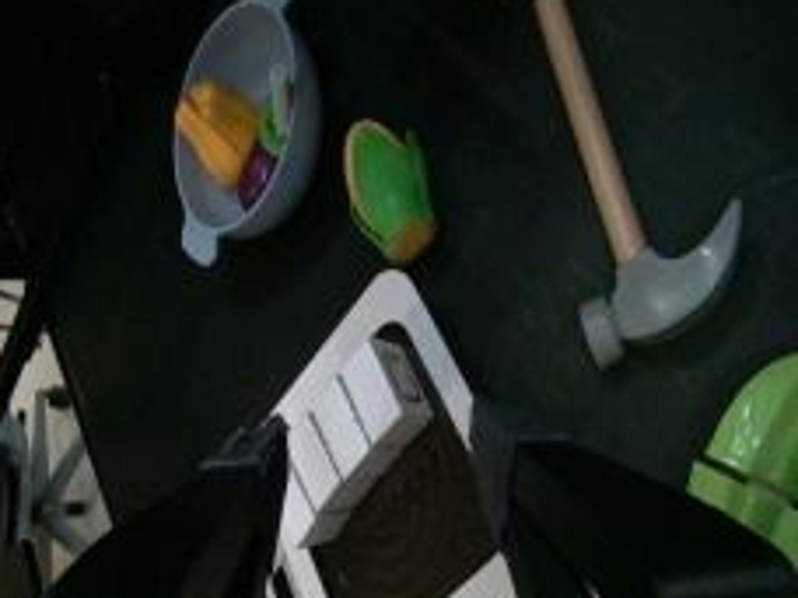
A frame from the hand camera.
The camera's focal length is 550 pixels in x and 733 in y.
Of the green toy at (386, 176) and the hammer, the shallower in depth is the hammer.
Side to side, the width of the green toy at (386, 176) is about 1.7 inches.
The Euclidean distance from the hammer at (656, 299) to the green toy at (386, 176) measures 5.8 inches.
